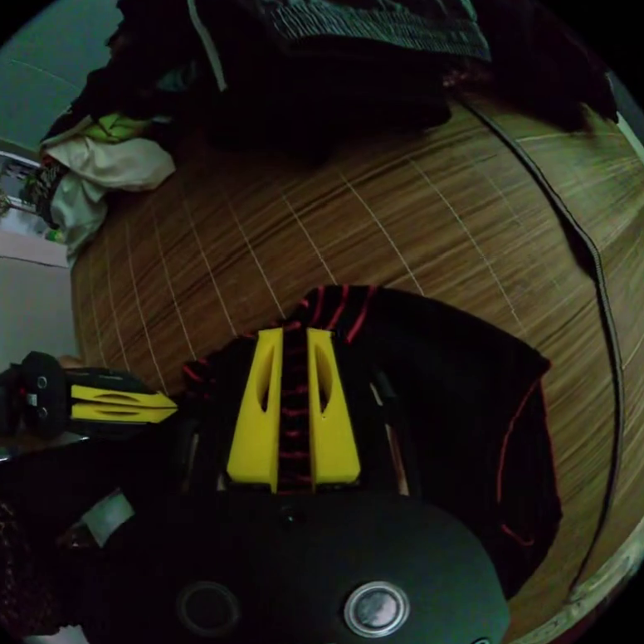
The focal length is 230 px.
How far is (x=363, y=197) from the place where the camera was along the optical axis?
0.192m

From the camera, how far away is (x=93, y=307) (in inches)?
10.75

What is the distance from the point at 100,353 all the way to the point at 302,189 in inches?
15.07

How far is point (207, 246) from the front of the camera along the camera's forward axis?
22.3cm

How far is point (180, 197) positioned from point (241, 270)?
0.161 m

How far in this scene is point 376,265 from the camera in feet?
0.601

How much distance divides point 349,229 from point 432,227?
0.071 metres

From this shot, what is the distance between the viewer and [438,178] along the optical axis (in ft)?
0.588

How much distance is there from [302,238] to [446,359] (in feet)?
0.517

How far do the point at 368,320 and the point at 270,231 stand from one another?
0.123m

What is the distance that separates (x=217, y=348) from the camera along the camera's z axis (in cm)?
20.9

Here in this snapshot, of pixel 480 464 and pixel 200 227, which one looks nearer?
pixel 480 464

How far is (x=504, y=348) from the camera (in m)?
0.153

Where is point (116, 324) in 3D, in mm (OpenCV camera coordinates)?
(-297, -2, 251)

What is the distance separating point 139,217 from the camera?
26.0cm

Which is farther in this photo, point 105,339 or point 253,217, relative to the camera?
point 105,339

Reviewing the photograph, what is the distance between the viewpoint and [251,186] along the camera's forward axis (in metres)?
0.222

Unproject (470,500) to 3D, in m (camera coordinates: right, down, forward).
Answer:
(0.138, 0.151, 0.142)

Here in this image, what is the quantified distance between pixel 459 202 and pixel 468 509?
272 mm

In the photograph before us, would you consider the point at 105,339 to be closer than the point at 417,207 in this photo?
No

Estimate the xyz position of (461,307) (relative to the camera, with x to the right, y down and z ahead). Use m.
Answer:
(0.111, -0.013, 0.166)
